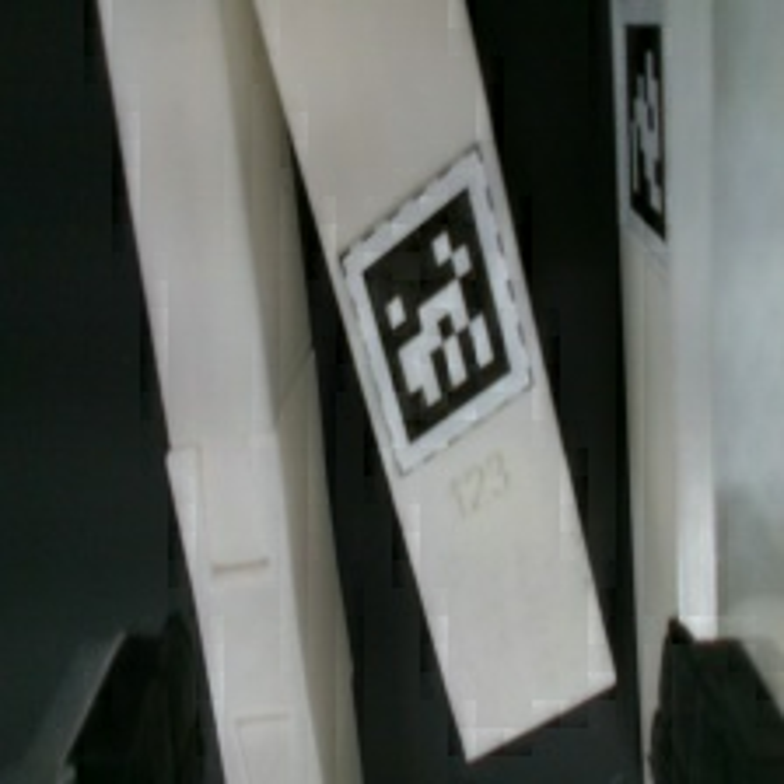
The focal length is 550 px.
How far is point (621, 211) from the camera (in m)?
0.116
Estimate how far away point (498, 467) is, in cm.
9.9
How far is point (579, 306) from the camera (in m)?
0.121
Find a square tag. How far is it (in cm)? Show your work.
Position in the image: (432, 288)
Endpoints: (363, 332), (512, 294)
Apparent span = √((512 − 363)² + (332 − 294)²) = 154 px
Real span ≈ 2.6 cm
Distance = focal length × real span / apparent span = 550 × 2.6 / 154 = 9.3 cm
